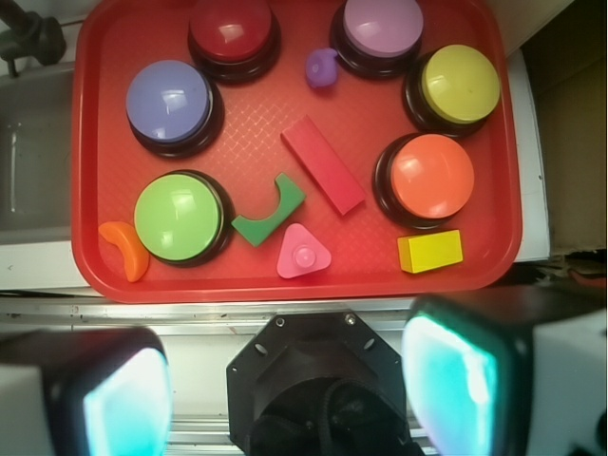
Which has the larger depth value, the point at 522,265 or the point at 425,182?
the point at 522,265

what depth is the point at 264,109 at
~29.0 centimeters

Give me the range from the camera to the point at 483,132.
~29.7 centimeters

